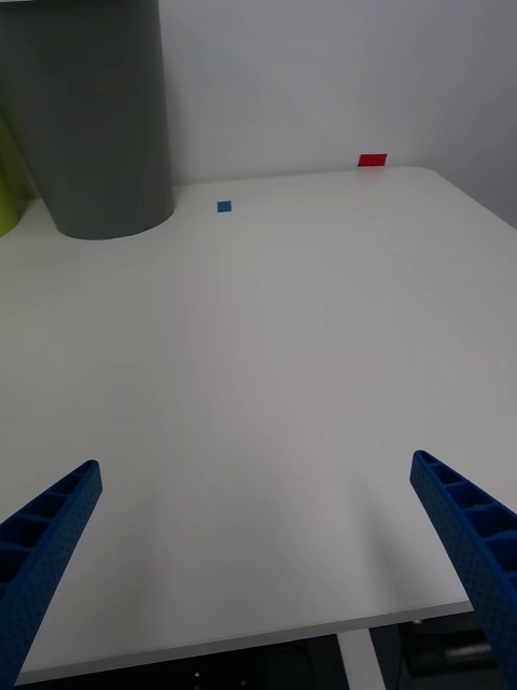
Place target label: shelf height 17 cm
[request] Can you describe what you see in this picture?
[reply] Between two blue gripper fingers is a mostly bare white table with a dark gray container and part of a yellow-green object at the left, and small blue and red patches toward the back.
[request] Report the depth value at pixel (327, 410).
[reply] 10.6 inches.
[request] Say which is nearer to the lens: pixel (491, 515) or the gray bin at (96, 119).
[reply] Pixel (491, 515).
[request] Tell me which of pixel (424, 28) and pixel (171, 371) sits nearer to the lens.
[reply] Pixel (171, 371).
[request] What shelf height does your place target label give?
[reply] 17 cm
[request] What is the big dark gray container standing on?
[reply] The white table
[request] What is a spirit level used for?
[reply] A spirit level is used to check whether a surface is perfectly horizontal or vertical.
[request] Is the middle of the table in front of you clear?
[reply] Yes, the middle of the table is clear.
